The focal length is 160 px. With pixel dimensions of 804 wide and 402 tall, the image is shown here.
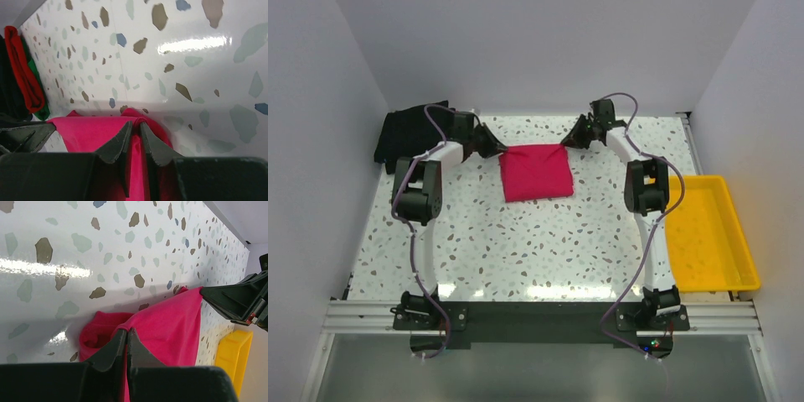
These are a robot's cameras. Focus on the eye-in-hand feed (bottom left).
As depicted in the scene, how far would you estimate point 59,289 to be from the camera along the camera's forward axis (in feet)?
0.452

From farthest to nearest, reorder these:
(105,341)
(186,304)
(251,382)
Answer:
(251,382), (186,304), (105,341)

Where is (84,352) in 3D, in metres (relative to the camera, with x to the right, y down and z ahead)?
(-0.048, 0.046, 0.151)

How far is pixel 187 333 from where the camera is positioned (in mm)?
272

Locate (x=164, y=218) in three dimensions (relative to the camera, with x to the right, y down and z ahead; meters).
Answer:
(0.038, -0.115, 0.221)

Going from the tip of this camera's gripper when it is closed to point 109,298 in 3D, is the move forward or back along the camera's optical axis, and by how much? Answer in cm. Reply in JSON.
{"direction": "forward", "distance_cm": 2.9}

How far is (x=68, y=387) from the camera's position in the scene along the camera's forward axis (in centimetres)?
3.1

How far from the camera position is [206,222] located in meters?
0.315

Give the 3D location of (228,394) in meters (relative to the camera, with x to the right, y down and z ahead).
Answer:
(0.017, 0.017, 0.031)

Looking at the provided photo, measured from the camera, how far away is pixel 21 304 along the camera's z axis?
0.392ft

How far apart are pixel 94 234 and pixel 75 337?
0.099 metres

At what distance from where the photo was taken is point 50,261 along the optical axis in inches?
5.06

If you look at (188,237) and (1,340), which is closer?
(1,340)

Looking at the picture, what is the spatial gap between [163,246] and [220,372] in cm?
21.9

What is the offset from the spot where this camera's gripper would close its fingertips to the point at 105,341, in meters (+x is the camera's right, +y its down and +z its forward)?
(-0.023, 0.014, 0.015)

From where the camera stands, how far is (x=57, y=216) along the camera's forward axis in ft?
0.414

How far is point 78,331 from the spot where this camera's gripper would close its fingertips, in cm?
4.9

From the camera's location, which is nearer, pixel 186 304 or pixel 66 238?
pixel 66 238

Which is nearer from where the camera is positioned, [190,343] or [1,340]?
[1,340]

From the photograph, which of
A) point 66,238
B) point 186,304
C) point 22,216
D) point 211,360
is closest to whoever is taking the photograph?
point 22,216

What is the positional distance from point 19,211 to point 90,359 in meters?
0.110

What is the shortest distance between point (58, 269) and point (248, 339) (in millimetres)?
772

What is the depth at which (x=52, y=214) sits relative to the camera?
0.407ft

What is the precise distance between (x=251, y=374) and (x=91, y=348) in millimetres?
796

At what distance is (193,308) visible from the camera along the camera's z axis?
0.267 meters

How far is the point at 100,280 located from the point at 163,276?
0.110 m

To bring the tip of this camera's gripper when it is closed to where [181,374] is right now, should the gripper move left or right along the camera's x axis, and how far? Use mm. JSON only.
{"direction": "right", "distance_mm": 17}
